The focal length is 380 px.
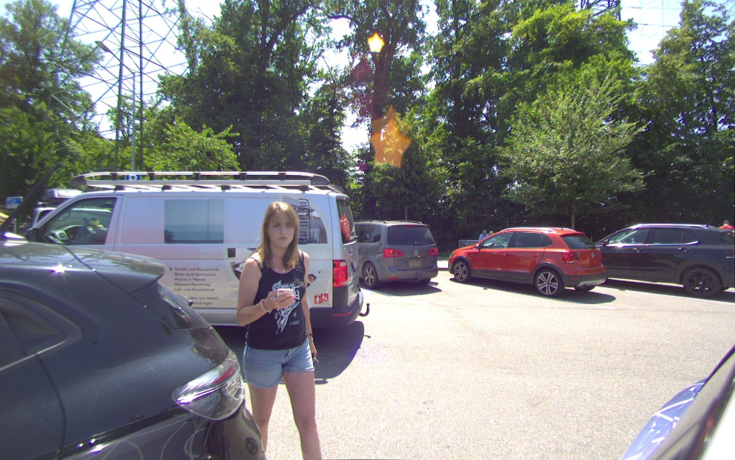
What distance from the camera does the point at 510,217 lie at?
23.3 metres

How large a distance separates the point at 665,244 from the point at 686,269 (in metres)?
0.66

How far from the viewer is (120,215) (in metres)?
4.73

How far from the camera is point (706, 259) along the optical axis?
8326 millimetres

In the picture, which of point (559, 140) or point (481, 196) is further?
point (481, 196)

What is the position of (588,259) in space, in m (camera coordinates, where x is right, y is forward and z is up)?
(4.77, 8.05, -0.68)

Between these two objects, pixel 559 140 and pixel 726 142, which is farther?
pixel 726 142

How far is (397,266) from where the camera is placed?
877 centimetres

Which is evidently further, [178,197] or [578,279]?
[578,279]

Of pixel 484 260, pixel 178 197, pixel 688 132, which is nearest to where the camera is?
pixel 178 197

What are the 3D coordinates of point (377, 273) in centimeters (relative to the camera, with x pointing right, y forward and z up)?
(34, 893, -108)

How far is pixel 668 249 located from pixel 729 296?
1408mm

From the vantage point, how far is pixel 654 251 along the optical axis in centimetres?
906

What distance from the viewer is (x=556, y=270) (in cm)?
813

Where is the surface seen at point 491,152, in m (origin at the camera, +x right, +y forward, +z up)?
(8.53, 25.11, 4.66)

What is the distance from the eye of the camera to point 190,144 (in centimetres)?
1836

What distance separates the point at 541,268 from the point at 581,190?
39.2ft

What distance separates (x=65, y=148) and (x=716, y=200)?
196 ft

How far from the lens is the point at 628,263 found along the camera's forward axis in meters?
9.53

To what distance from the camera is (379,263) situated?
349 inches

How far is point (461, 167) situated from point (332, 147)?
932 centimetres

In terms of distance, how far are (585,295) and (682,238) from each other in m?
2.91

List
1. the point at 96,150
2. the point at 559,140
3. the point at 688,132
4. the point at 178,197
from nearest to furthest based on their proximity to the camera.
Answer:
the point at 178,197 < the point at 559,140 < the point at 688,132 < the point at 96,150
